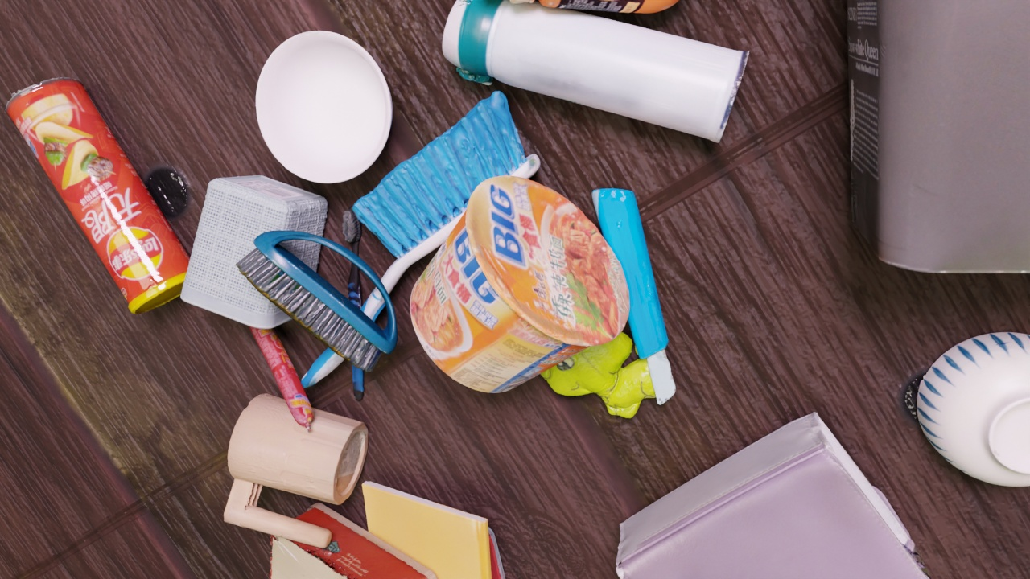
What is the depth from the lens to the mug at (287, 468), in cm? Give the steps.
Opposite edges: (227, 450), (354, 488)
True size across the line of sight ≈ 12.5 cm
Size in the image = √((354 - 227)² + (488 - 450)²) = 133 px
Focal length ≈ 740 px
Depth = focal length · true size / size in the image = 740 · 12.5 / 133 = 69.5 cm
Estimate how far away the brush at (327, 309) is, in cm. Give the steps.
Opposite edges: (256, 237), (396, 344)
True size across the line of sight ≈ 14.4 cm
Size in the image = √((396 - 256)² + (344 - 237)²) = 176 px
Depth = focal length · true size / size in the image = 740 · 14.4 / 176 = 60.5 cm
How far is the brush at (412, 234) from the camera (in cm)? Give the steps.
Opposite edges: (301, 383), (535, 153)
True size across the line of sight ≈ 28.2 cm
Size in the image = √((535 - 301)² + (383 - 153)²) = 328 px
Depth = focal length · true size / size in the image = 740 · 28.2 / 328 = 63.6 cm
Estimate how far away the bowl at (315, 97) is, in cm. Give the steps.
Opposite edges: (321, 30), (321, 184)
True size across the line of sight ≈ 12.8 cm
Size in the image = 184 - 30 = 154 px
Depth = focal length · true size / size in the image = 740 · 12.8 / 154 = 61.5 cm
